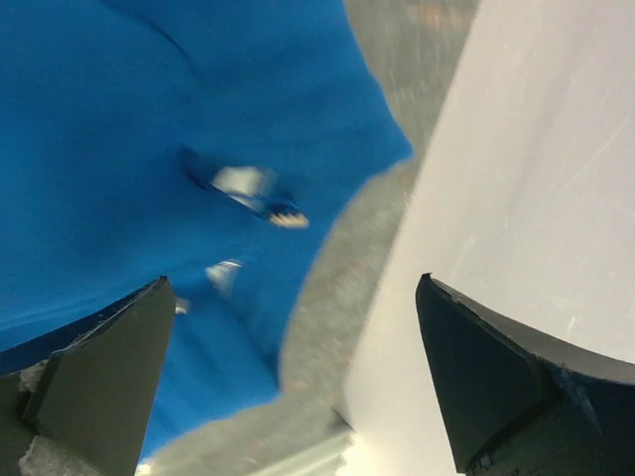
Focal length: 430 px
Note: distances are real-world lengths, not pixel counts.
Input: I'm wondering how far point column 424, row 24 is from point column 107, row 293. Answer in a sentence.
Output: Point column 424, row 24 lies at a distance from point column 107, row 293 of about 25.0 cm.
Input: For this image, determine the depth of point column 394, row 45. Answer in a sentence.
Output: The distance between the lens and point column 394, row 45 is 27.1 cm.
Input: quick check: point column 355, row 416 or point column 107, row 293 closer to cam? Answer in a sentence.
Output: Checking point column 355, row 416 against point column 107, row 293, the one with less depth is point column 107, row 293.
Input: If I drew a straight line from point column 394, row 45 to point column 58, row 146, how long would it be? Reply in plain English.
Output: Straight-line distance, point column 394, row 45 to point column 58, row 146: 20.5 cm.
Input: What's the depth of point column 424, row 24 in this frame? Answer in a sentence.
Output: The distance from the camera to point column 424, row 24 is 28.1 cm.
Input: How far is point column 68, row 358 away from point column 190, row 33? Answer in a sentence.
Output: The vector from point column 68, row 358 to point column 190, row 33 has a length of 14.0 cm.
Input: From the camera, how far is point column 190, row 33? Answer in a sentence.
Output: From the viewpoint of this photo, point column 190, row 33 is 17.1 cm away.
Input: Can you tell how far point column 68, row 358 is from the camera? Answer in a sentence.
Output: The z-distance from the camera to point column 68, row 358 is 8.0 cm.
